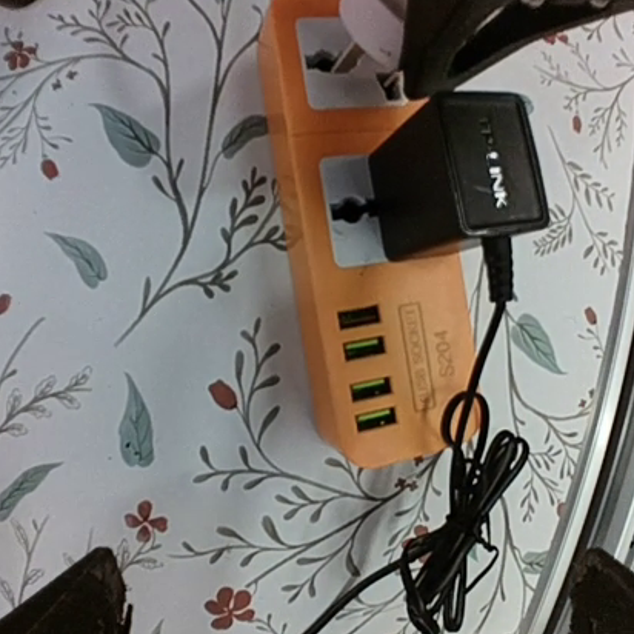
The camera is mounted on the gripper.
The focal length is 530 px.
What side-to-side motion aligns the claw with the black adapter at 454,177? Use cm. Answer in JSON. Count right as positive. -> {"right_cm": 2.3}
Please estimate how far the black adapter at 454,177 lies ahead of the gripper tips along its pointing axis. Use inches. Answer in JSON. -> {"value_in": 2.0}
